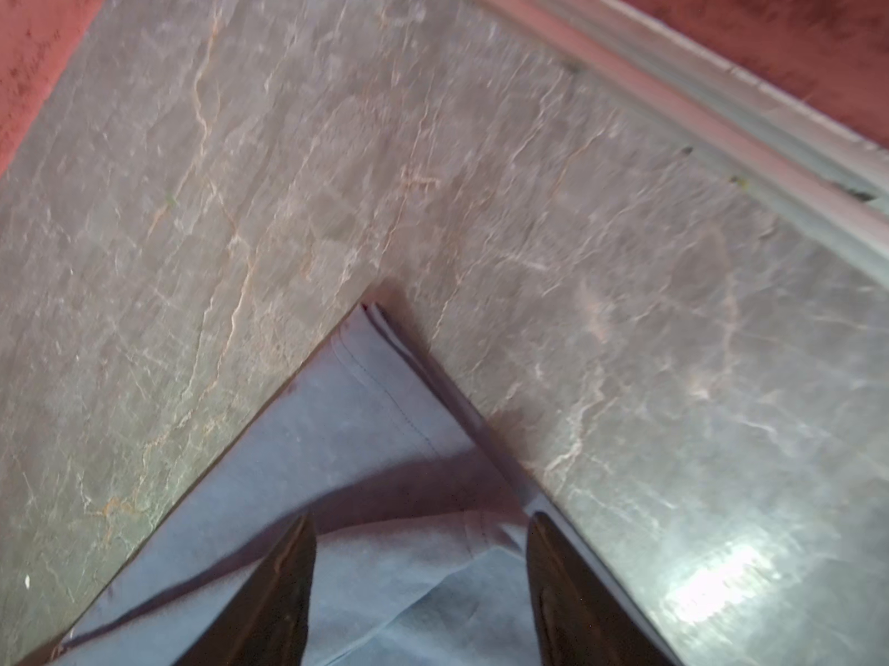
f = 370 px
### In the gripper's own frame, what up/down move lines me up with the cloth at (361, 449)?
Down: 4.5 cm

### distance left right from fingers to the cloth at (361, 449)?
Left: 2.4 cm

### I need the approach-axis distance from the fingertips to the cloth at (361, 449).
7.6 cm

